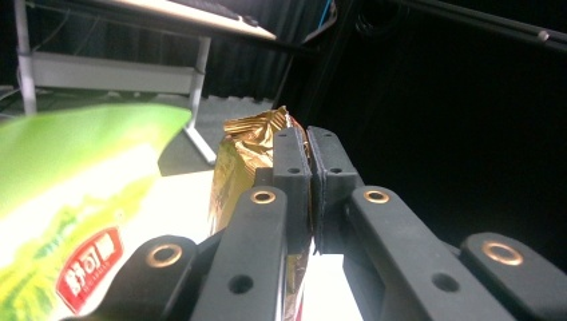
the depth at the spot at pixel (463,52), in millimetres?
831 mm.
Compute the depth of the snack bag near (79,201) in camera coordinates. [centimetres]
11.4 cm.
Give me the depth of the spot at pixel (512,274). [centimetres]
5.3 cm.
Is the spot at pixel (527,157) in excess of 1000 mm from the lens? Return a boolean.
False
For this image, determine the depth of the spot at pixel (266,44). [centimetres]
112.7 cm.
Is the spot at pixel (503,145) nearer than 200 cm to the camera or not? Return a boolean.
True
